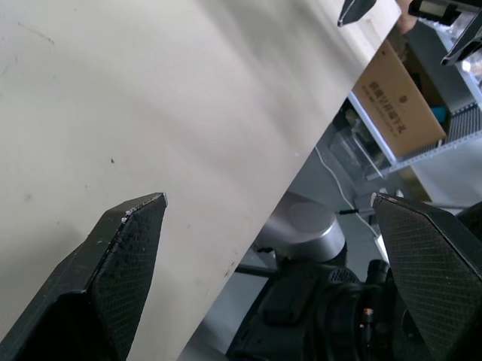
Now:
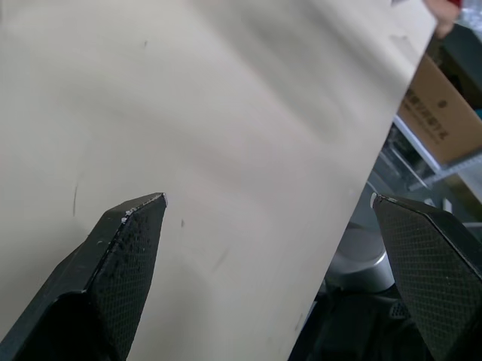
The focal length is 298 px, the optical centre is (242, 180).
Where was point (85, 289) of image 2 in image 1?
on the gripper
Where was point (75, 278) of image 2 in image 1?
on the gripper
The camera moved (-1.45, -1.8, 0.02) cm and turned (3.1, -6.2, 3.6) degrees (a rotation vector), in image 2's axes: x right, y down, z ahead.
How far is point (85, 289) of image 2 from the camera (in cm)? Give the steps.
Same point in image 1: it moves with the camera, so can't triangulate
Estimated depth: about 5.6 cm
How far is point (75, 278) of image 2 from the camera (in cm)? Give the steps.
Same point in image 1: it moves with the camera, so can't triangulate
Estimated depth: about 5.8 cm
